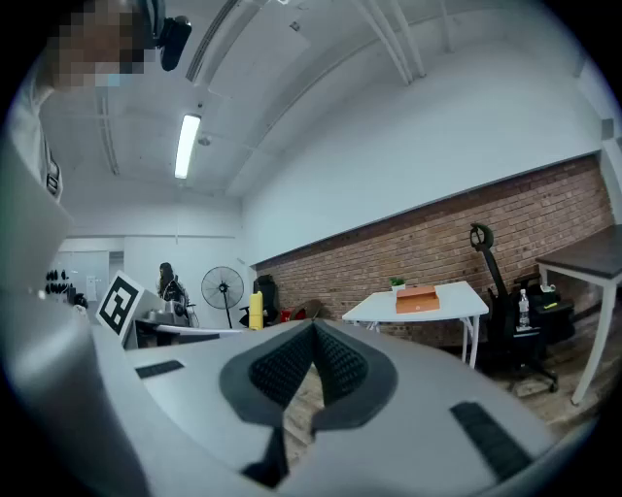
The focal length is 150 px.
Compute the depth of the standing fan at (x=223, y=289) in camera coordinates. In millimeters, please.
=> 2441 mm
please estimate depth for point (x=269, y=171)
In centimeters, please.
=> 252.4 cm
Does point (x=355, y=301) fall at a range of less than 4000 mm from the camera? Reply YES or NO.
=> YES
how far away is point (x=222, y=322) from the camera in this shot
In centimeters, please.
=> 253.1 cm
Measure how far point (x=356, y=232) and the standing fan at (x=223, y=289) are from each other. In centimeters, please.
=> 252.8 cm
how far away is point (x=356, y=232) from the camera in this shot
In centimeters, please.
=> 157.9 cm
